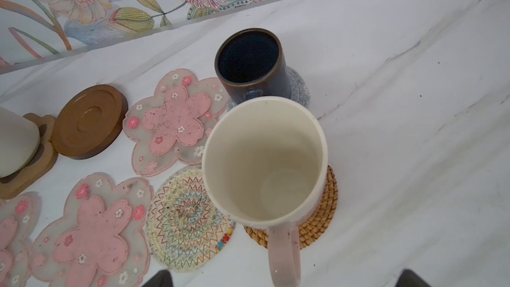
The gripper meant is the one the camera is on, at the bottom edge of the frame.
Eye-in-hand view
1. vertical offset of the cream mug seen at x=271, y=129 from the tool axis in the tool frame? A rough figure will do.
up: 22 mm
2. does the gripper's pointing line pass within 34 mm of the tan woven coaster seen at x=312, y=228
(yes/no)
no
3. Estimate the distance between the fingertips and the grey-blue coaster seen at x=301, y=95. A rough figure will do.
218 mm
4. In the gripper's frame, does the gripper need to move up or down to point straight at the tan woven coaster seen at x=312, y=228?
down
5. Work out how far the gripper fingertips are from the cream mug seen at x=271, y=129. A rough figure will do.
111 mm
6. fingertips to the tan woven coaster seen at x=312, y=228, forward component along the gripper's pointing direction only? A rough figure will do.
104 mm
